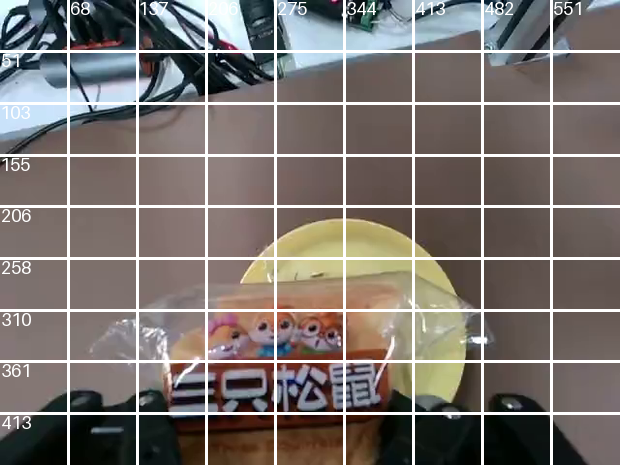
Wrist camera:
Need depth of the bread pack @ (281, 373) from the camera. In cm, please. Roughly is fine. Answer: Around 9 cm
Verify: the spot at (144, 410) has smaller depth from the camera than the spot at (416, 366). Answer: Yes
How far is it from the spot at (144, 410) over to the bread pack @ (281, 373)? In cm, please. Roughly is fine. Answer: Around 4 cm
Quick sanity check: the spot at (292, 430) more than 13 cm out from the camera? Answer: No
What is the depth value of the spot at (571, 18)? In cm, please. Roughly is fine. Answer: Around 29 cm
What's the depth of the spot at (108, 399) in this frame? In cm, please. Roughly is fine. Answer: Around 31 cm
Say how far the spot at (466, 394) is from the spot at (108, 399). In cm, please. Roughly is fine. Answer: Around 29 cm
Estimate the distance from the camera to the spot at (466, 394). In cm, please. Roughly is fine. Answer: Around 30 cm
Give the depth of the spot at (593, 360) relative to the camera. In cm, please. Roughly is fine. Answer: Around 30 cm
